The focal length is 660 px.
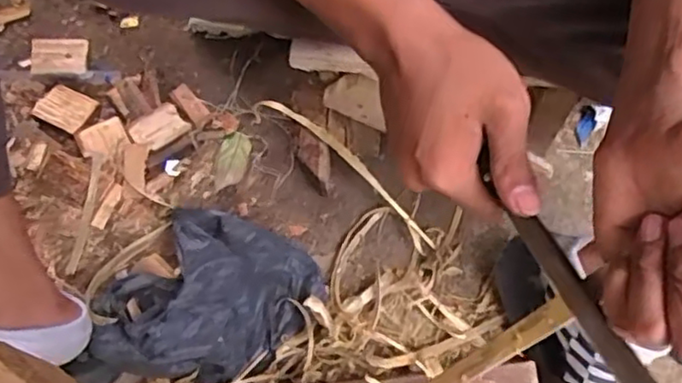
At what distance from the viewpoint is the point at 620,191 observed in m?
0.292

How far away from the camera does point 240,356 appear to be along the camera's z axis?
0.665m

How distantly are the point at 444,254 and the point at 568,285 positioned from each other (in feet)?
1.384

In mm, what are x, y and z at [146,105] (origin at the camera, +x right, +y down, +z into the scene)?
(-248, -110, 840)

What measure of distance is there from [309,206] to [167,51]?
0.311 m

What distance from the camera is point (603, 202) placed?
0.990 feet

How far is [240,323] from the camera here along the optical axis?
662 mm

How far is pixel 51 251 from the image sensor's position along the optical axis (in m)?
0.741

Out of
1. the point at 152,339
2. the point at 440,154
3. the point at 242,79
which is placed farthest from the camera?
the point at 242,79

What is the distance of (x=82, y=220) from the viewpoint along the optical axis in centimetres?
75.8

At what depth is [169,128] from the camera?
815mm

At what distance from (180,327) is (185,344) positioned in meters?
0.017

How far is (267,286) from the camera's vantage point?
682 mm

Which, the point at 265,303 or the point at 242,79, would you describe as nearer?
the point at 265,303

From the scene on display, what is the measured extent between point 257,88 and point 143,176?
18.2 centimetres

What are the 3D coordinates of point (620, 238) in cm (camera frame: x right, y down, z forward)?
(12.7, 2.1, 29.9)

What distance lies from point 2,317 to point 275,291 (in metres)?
0.254

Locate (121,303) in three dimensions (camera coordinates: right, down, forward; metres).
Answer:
(-0.215, 0.110, 0.647)

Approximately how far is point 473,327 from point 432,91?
0.406 m

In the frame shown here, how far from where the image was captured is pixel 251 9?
504mm

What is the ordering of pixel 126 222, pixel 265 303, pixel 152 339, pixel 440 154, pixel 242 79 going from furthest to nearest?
pixel 242 79 > pixel 126 222 > pixel 265 303 > pixel 152 339 > pixel 440 154

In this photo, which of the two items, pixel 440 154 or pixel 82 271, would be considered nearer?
pixel 440 154
